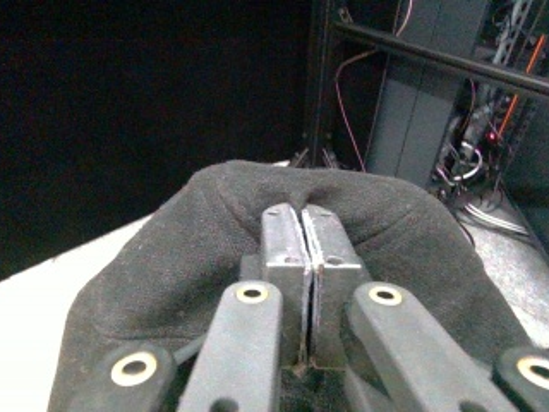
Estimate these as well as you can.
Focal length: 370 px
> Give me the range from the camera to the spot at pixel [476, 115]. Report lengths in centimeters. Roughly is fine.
The depth is 146 cm.
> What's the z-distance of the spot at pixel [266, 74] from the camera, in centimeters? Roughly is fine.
It's roughly 131 cm from the lens.
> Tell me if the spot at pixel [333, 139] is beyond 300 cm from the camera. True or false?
false
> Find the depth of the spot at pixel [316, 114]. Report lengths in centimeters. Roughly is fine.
I'd estimate 138 cm.
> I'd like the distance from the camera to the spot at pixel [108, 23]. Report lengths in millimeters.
Somewhere near 914 mm.
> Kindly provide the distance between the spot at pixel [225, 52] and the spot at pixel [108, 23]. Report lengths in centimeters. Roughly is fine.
Just about 36 cm.
